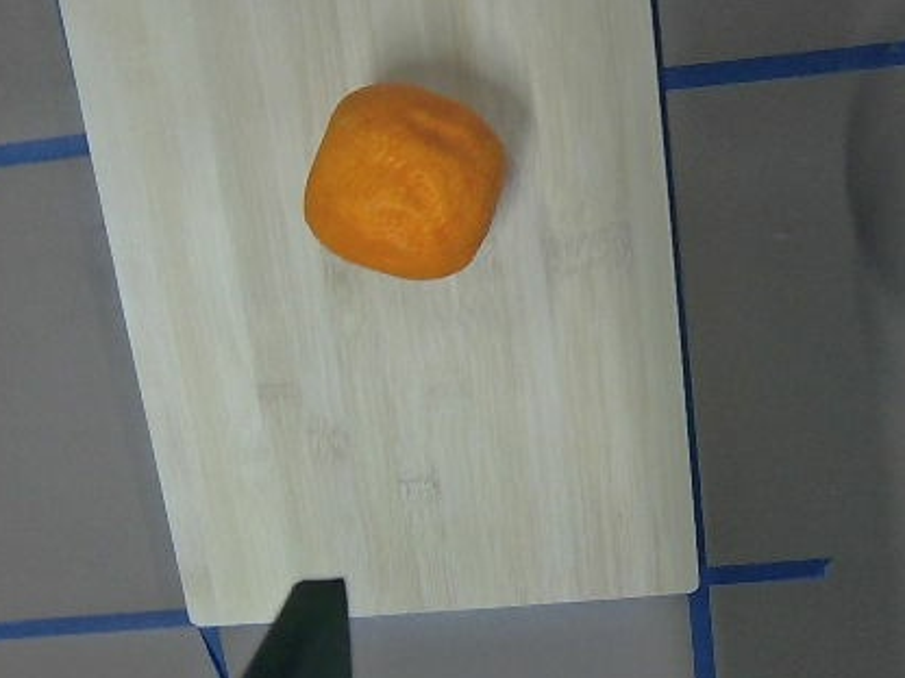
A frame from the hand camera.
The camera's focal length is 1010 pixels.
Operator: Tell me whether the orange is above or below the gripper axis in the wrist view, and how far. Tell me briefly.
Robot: Target offset 58 millimeters up.
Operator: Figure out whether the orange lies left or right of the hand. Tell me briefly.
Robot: I'd say left.
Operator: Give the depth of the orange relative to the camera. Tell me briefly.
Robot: About 366 millimeters from the camera.
